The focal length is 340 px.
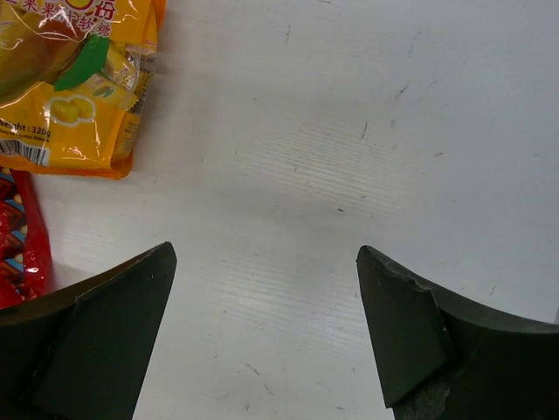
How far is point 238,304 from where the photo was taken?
30.2 cm

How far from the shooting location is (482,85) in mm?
271

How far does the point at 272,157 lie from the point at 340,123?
0.063 metres

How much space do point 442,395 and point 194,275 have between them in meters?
0.255

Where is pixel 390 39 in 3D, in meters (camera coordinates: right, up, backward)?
(0.090, 0.143, -0.276)

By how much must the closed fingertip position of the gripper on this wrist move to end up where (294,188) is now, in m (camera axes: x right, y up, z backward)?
(0.019, 0.039, -0.142)

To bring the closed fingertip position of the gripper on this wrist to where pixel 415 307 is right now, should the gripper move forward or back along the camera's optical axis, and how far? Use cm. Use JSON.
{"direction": "back", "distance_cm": 5.9}

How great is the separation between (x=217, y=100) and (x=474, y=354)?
27.6 cm

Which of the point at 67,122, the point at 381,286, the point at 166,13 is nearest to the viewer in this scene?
the point at 381,286

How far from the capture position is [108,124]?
0.243m

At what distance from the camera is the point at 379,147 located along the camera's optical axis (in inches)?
11.12

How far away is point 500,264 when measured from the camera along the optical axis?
0.279m

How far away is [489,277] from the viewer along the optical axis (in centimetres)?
28.0

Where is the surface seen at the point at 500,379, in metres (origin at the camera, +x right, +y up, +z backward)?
(0.038, -0.029, -0.059)

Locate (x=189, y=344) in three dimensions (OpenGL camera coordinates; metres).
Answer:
(-0.082, -0.117, -0.309)

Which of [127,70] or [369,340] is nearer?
[127,70]

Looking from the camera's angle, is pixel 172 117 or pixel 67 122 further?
pixel 172 117

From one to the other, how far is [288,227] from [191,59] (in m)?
0.166

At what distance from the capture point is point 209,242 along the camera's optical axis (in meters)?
0.302

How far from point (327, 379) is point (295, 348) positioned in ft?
0.126

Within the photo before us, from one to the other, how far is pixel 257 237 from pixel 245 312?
6.8 centimetres

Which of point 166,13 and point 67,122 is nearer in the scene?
point 67,122

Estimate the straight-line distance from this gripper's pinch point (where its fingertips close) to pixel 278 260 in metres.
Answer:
0.149

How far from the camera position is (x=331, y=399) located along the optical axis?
0.982 feet

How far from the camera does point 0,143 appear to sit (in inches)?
9.45

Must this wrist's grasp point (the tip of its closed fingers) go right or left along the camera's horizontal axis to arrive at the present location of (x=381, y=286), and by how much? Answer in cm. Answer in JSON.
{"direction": "right", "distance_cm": 4.2}

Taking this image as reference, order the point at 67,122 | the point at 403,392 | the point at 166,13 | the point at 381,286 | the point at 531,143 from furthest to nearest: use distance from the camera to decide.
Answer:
the point at 166,13 → the point at 531,143 → the point at 67,122 → the point at 381,286 → the point at 403,392
